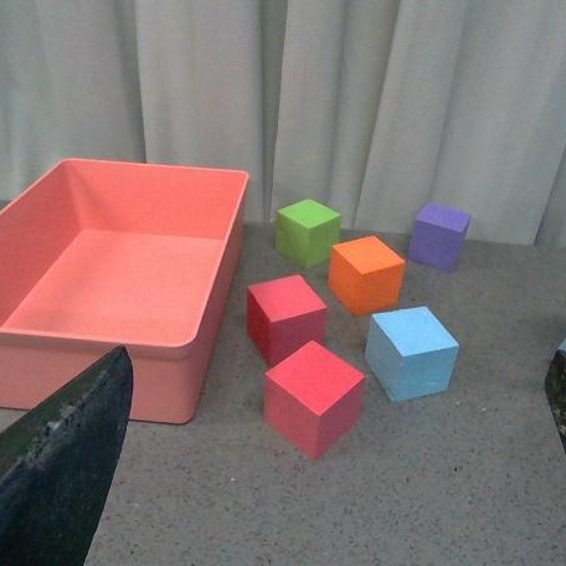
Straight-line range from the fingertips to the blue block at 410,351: 34 centimeters.
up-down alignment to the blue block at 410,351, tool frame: Down: 21 centimeters.
